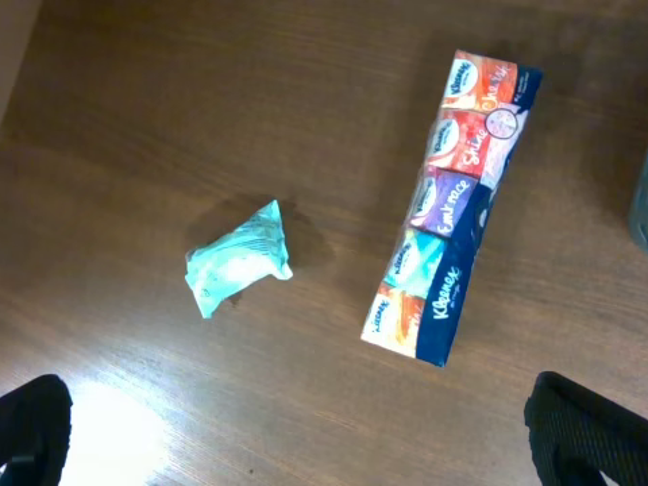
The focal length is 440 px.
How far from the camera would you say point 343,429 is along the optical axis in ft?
1.397

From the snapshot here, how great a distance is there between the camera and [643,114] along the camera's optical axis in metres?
0.398

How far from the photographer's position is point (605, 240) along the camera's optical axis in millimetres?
394

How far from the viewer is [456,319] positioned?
0.365 metres

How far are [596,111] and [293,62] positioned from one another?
0.990ft

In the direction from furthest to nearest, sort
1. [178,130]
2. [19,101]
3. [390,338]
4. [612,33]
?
[19,101] → [178,130] → [612,33] → [390,338]

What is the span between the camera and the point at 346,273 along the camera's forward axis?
44.0 cm

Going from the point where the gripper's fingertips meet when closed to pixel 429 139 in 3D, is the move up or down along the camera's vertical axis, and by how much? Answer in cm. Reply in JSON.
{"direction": "up", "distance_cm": 12.5}

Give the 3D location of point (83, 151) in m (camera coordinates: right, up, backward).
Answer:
(-0.291, 0.110, -0.521)

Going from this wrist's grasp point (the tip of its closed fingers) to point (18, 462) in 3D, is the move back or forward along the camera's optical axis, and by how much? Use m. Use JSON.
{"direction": "back", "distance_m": 0.021}

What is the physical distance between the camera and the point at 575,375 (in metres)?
0.388

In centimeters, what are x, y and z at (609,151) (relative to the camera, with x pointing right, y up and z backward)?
(25.9, 8.3, -40.0)

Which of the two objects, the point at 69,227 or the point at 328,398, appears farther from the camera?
the point at 69,227

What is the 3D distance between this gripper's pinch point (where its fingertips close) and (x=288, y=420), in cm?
37.4

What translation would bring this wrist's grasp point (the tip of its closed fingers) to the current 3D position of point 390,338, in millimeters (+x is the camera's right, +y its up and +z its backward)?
(59, -46, -273)

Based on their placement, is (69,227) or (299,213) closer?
(299,213)

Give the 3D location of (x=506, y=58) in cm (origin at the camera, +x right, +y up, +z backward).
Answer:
(17.8, 17.9, -42.8)

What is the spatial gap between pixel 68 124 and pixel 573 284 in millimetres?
584

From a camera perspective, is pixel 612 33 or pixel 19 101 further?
pixel 19 101

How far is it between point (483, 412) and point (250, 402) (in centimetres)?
22.7

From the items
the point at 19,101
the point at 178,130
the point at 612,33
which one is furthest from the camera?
the point at 19,101

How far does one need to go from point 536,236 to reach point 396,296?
148mm

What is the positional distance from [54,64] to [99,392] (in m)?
0.408

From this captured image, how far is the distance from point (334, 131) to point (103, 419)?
40.7 centimetres

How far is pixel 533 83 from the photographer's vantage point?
36.8cm

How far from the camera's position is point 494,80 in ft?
1.220

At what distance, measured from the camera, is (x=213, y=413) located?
0.456 m
